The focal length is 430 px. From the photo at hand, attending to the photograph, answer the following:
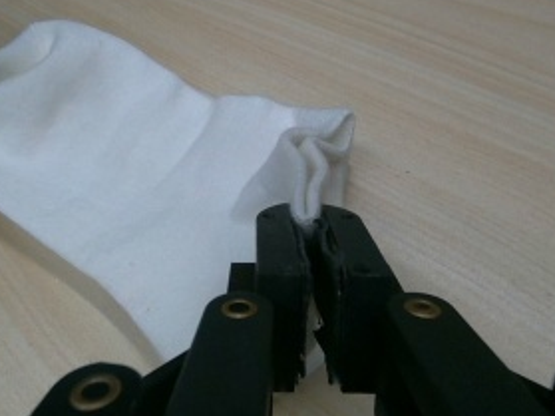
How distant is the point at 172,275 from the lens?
116 millimetres

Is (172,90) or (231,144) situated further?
(172,90)

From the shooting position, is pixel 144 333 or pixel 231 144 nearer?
pixel 144 333

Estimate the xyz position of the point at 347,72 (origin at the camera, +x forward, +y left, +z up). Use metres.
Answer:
(0.174, -0.028, 0.054)

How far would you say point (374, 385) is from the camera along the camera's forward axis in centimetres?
7.5

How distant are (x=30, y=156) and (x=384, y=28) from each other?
15.1 cm

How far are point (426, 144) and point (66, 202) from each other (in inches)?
4.97

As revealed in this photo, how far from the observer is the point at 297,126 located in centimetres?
12.6

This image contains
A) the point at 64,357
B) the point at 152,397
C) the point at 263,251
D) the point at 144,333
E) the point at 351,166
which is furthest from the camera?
the point at 351,166

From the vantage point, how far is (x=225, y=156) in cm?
14.0

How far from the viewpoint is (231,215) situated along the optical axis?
0.12m

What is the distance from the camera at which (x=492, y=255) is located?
131 millimetres

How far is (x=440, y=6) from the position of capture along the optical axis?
0.613ft

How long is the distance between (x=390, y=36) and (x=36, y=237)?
0.16 meters

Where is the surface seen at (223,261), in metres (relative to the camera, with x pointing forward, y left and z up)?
(0.114, 0.014, -0.014)

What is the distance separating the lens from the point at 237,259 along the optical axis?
11.3 cm

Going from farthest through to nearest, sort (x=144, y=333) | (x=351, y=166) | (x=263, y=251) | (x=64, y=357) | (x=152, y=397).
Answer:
1. (x=351, y=166)
2. (x=64, y=357)
3. (x=144, y=333)
4. (x=263, y=251)
5. (x=152, y=397)

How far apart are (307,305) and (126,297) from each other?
61 mm

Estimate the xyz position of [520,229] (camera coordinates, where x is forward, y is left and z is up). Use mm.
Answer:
(135, -75, -7)

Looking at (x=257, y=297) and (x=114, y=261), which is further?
(x=114, y=261)

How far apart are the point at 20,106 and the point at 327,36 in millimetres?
125

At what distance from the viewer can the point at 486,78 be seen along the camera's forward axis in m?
0.17

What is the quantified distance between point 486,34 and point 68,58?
16.5 centimetres
